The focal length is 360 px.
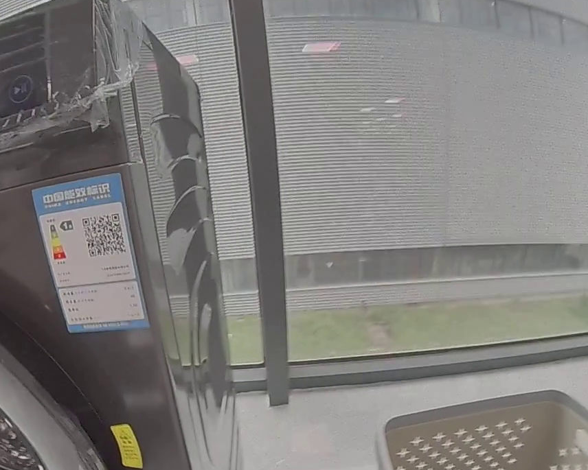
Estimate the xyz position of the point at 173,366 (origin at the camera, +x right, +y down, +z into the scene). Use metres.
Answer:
(-0.092, 0.100, 0.252)

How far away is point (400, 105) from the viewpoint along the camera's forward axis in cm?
100.8

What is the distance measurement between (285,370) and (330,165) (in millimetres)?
589

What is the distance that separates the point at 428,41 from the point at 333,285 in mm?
758

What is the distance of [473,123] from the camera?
1044 millimetres

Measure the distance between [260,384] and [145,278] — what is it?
0.934 m

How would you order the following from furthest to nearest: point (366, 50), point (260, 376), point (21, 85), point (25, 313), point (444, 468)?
point (260, 376), point (366, 50), point (444, 468), point (25, 313), point (21, 85)

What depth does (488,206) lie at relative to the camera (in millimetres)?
1108

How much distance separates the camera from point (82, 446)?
0.206 metres

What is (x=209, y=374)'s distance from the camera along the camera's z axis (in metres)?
0.389

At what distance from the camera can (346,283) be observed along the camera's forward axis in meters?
1.102

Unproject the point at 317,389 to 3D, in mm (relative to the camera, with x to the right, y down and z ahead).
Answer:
(88, 485, 1079)

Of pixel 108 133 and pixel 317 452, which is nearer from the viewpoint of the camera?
pixel 108 133

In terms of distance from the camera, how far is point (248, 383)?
105.4 centimetres

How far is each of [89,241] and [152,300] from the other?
0.060m

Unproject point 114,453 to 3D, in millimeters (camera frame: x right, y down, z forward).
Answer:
(-158, 193, 253)

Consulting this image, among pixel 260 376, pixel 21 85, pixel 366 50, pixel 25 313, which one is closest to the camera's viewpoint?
pixel 21 85

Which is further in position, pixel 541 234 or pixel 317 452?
pixel 541 234

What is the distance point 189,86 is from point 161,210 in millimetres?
284

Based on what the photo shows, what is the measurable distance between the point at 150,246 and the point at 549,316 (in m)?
1.511

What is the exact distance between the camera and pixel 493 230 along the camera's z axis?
1.129m

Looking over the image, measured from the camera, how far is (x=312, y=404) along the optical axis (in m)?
1.002

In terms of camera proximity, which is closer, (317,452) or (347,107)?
(317,452)
